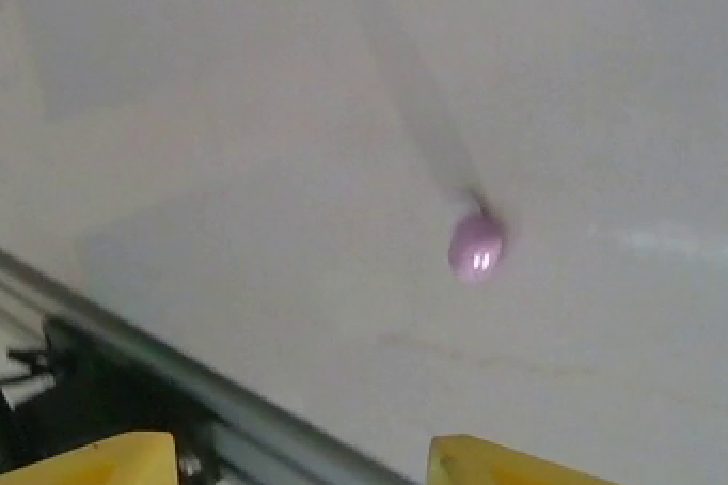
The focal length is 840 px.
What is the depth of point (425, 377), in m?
0.322
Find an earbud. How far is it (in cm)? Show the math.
Pixel: (477, 246)
Edge pixels: (465, 281), (488, 210)
Span in pixels = sqrt((488 - 465)**2 + (281 - 210)**2) = 75 px
True span ~ 2.4 cm
Distance from the camera = focal length * true span / span in pixels = 840 * 2.4 / 75 = 26.9 cm
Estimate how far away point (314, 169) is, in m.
0.335
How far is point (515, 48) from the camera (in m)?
0.246
